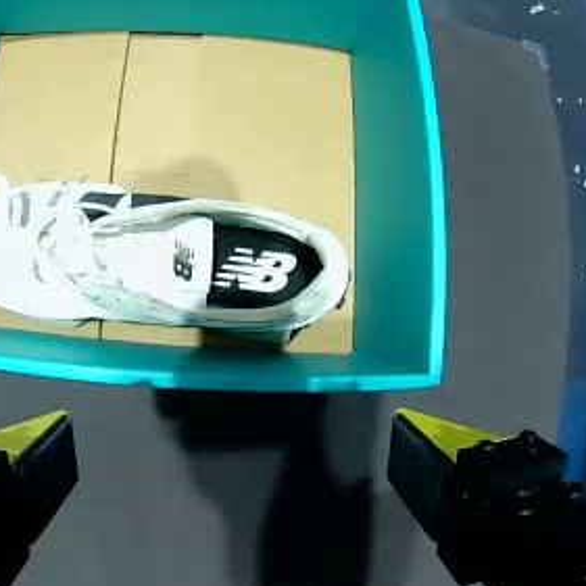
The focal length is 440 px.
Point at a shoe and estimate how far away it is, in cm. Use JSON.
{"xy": [49, 251], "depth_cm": 27.5}
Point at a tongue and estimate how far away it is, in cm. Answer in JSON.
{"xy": [161, 261], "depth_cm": 26.2}
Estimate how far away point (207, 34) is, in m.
0.376
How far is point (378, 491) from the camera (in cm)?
35.6
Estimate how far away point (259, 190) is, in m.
0.370
